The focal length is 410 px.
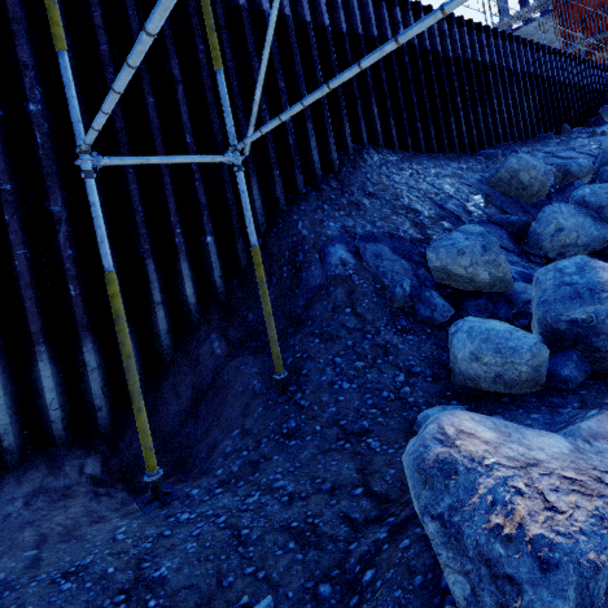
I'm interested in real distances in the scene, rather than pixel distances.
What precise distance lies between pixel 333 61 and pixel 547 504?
28.6ft

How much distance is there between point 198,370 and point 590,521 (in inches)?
201

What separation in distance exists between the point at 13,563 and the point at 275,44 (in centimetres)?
804

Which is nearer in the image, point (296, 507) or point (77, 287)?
point (296, 507)

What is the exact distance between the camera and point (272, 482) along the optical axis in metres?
3.64

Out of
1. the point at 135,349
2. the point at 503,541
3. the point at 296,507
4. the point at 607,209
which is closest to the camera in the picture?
the point at 503,541

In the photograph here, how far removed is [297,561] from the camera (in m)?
2.68

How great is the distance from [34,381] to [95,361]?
2.26ft

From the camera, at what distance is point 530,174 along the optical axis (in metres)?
7.67

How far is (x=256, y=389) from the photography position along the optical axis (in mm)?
5196

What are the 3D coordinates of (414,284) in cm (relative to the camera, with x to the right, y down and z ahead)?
(162, -31, 603)

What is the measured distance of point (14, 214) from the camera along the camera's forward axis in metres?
5.10

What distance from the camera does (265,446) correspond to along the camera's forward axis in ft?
13.9

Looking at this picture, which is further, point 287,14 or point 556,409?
point 287,14

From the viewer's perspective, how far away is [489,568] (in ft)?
5.39

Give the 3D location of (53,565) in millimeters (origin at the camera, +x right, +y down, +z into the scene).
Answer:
(-1866, 1930, 3372)

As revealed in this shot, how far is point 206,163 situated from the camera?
6.69 meters

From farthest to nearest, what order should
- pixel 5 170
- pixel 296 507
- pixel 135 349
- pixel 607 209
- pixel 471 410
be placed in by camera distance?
pixel 607 209
pixel 135 349
pixel 5 170
pixel 471 410
pixel 296 507

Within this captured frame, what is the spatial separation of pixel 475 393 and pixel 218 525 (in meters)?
2.48

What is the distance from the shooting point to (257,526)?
3139 millimetres

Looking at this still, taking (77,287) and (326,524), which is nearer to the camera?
(326,524)

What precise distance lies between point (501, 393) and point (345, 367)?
5.53 ft

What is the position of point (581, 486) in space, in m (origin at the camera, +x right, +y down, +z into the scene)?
(1.12, 0.73, 1.73)
